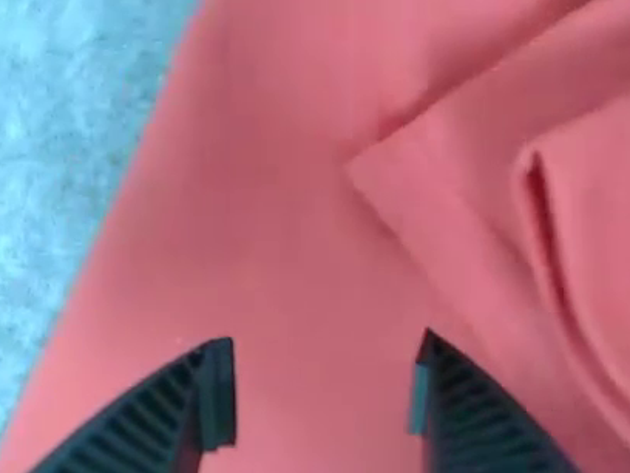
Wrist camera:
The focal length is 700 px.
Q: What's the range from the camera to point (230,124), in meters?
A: 0.164 meters.
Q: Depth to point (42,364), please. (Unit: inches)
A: 7.2 inches.
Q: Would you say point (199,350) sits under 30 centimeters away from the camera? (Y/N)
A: Y.
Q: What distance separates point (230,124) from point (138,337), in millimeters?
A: 59 millimeters.
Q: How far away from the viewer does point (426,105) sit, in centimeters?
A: 15.6 centimeters.
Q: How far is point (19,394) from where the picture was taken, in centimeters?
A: 18.9 centimeters.
